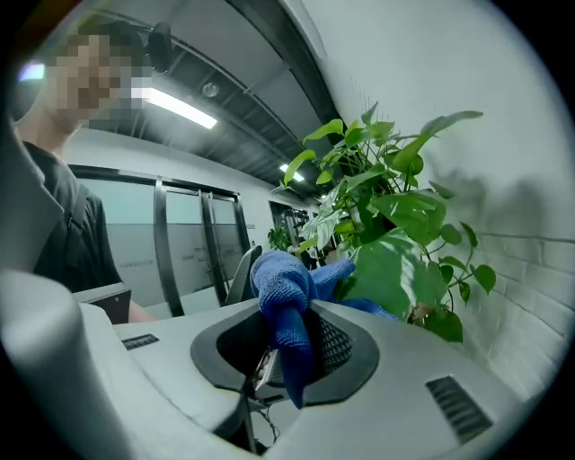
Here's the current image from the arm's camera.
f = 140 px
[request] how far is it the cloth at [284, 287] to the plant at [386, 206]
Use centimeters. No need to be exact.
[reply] Best guess: 27 centimeters.
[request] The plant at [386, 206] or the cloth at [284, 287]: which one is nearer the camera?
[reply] Closer: the cloth
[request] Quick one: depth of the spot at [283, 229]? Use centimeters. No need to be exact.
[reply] 355 centimeters, roughly.
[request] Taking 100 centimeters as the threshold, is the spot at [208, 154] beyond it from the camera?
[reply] Yes
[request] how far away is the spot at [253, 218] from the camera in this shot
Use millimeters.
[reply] The camera is 3574 millimeters from the spot at [253, 218].
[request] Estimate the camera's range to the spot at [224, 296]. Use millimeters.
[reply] Maybe 2310 millimeters.
